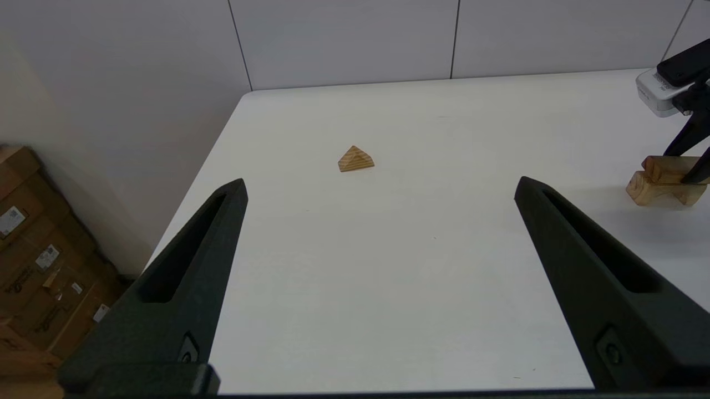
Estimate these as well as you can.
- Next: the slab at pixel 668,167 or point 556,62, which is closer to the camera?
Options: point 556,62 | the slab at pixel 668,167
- the slab at pixel 668,167
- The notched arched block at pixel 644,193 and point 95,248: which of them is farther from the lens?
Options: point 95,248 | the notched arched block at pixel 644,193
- point 95,248
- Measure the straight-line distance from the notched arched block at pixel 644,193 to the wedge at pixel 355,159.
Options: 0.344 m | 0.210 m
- 0.344 m
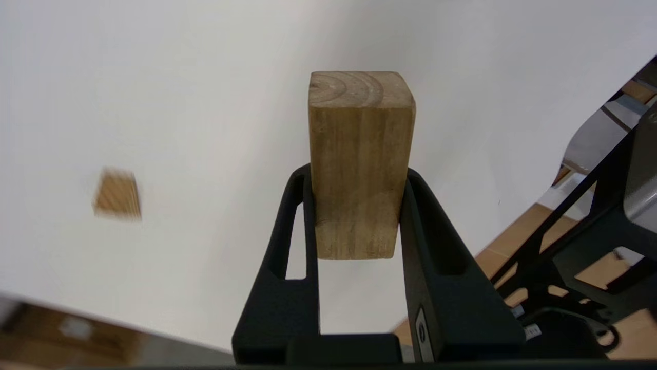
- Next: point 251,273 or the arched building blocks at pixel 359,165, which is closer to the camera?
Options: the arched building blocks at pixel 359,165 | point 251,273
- the arched building blocks at pixel 359,165
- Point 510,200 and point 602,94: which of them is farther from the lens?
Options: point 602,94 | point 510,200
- point 510,200
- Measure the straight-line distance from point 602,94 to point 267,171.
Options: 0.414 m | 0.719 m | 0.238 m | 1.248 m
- 0.238 m
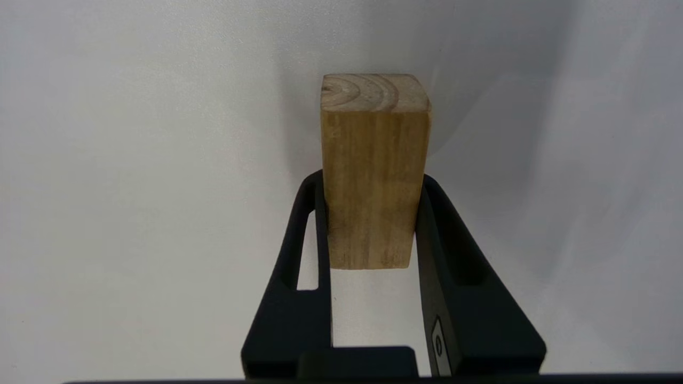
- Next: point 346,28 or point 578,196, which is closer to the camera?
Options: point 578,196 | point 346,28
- point 346,28
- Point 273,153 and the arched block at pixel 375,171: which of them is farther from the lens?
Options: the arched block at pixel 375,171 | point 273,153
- point 273,153
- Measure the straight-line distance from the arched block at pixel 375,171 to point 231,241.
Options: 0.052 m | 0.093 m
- 0.093 m
